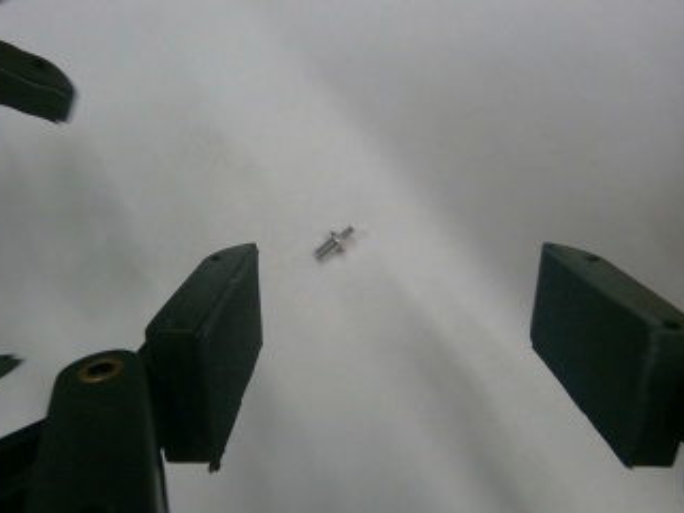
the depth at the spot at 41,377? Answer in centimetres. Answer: 17.4
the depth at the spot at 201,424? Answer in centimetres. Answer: 7.0
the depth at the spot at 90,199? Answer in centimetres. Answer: 20.4
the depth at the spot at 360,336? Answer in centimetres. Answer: 16.3
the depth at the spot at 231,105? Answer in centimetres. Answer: 21.4
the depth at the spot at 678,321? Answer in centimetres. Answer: 6.7
